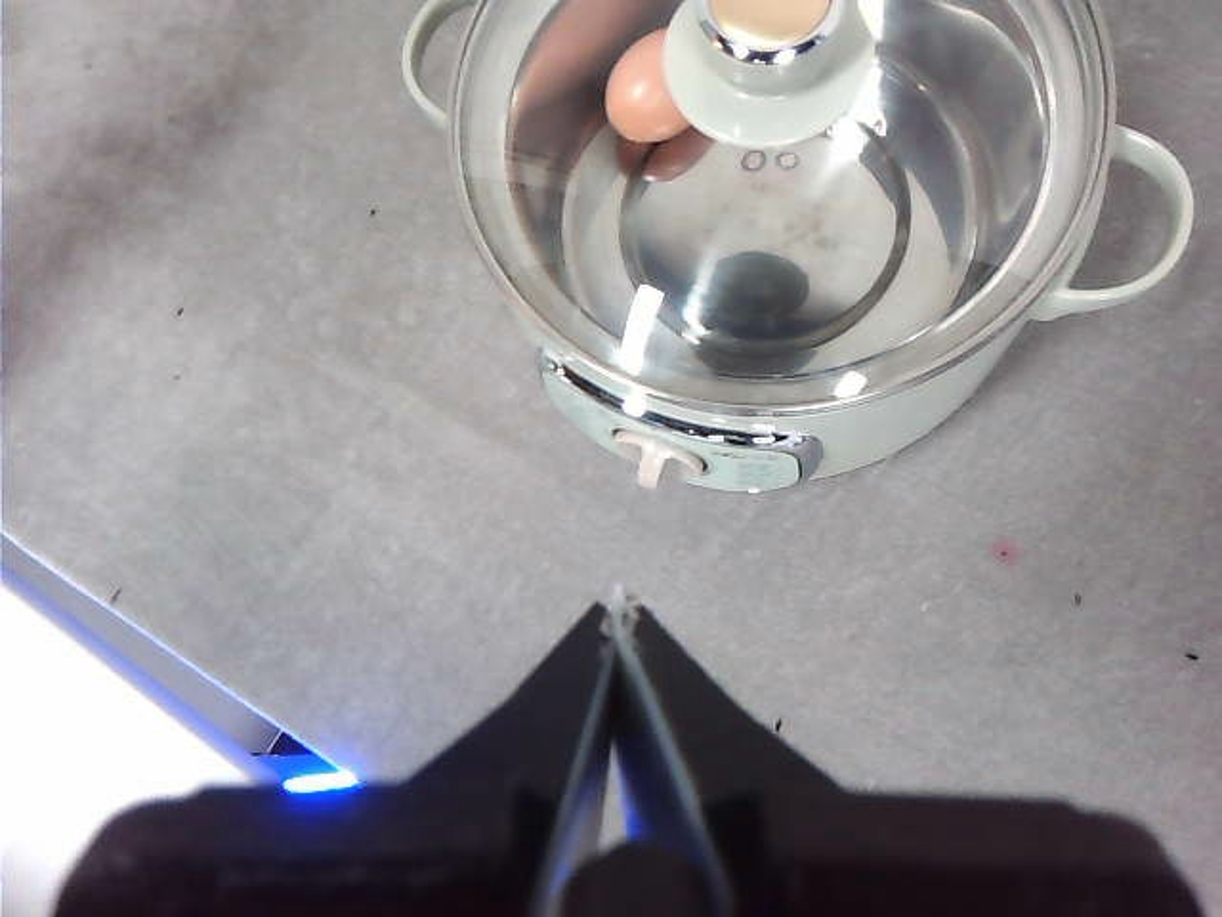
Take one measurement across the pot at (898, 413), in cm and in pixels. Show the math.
True size ≈ 25.1 cm
Opposite edges: (478, 247), (1184, 247)
Apparent size = 1184 − 478 = 706 px
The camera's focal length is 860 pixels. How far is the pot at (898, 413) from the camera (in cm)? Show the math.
Depth = focal length × true size / apparent size = 860 × 25.1 / 706 = 30.6 cm
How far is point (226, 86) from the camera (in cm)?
50.9
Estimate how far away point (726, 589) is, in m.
0.416
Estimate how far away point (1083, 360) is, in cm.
41.5
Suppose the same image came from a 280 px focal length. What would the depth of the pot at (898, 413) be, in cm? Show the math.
Depth = focal length × true size / apparent size = 280 × 25.1 / 706 = 10.0 cm
